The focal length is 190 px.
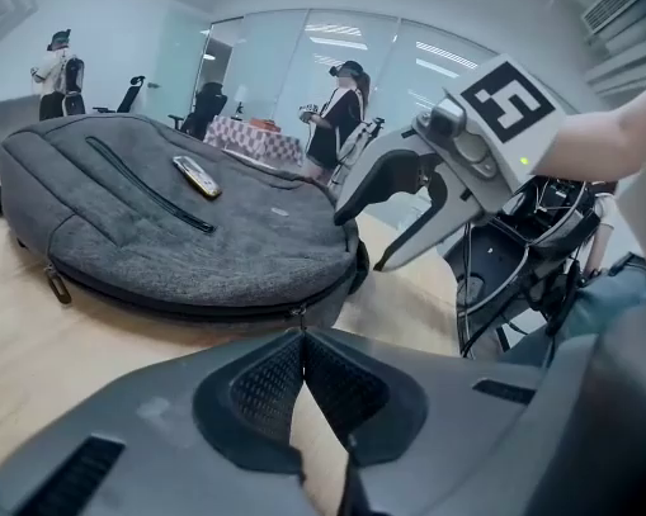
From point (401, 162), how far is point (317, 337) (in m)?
0.154

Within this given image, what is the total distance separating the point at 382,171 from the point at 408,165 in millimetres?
24

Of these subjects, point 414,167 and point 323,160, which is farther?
point 323,160

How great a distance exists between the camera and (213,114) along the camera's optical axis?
1.653m

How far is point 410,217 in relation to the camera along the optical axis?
1.798 meters

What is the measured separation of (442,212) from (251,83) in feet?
9.381

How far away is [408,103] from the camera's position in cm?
140.8

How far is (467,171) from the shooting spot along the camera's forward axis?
0.417 feet

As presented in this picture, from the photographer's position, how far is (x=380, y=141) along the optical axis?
153 mm

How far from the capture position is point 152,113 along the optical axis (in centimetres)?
174.4

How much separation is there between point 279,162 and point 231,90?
1.518m

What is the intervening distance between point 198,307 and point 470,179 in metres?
0.218

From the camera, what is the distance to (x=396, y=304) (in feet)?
0.808

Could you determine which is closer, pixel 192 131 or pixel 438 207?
pixel 438 207

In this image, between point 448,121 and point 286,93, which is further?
point 286,93

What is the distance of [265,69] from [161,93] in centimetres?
176.0

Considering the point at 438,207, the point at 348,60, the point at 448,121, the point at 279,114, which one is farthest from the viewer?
the point at 279,114

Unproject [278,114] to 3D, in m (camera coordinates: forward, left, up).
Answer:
(1.837, 0.485, 1.675)

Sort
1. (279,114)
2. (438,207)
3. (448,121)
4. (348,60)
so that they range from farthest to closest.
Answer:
1. (279,114)
2. (348,60)
3. (438,207)
4. (448,121)

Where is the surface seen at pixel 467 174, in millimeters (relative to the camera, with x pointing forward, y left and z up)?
(127, -117, 63)

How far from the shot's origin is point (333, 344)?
0.306ft

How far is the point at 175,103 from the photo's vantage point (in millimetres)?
1938

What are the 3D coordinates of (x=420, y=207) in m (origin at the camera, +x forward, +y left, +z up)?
(1.723, -0.943, 0.465)
